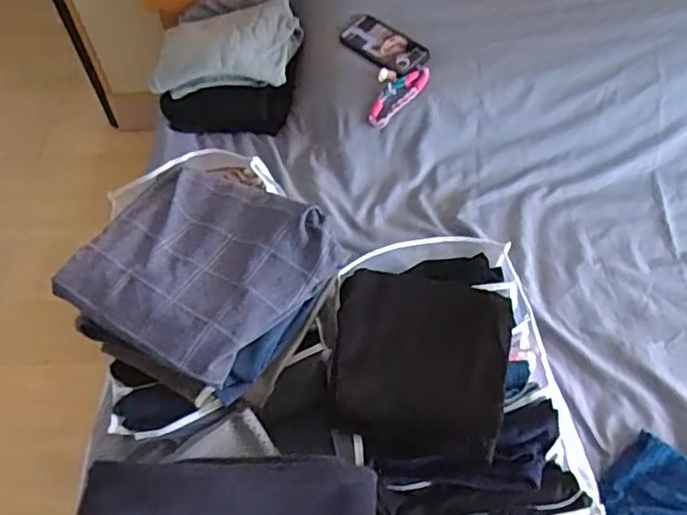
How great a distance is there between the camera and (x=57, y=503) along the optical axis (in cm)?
132.3

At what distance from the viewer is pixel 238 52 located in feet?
3.963

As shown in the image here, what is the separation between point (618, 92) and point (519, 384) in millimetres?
702

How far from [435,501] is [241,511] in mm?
252

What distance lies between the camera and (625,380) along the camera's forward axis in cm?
92.7

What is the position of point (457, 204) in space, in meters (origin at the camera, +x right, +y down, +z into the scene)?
(0.211, -0.098, 1.131)

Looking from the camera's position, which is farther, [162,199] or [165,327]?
[162,199]

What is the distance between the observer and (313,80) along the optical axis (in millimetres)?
1229

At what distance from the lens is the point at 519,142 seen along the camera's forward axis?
1179mm

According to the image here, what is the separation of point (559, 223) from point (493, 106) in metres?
0.269

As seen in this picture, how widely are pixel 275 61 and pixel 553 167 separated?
0.584 meters

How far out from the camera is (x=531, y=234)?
3.599ft

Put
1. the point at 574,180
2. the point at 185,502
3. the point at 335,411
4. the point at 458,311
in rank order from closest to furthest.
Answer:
the point at 185,502 → the point at 335,411 → the point at 458,311 → the point at 574,180

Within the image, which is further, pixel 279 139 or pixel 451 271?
pixel 279 139

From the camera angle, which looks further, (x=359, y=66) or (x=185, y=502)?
(x=359, y=66)

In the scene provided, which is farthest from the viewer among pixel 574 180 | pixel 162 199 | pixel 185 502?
pixel 574 180

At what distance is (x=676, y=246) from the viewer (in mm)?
1082

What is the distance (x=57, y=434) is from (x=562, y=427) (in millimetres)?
1158

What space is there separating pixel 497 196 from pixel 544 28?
403 millimetres

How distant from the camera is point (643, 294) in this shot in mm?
1014

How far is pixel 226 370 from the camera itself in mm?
686

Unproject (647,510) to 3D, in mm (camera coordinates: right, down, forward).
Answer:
(386, 320, 763)

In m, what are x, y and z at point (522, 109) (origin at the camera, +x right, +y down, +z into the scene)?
(0.351, -0.291, 1.189)
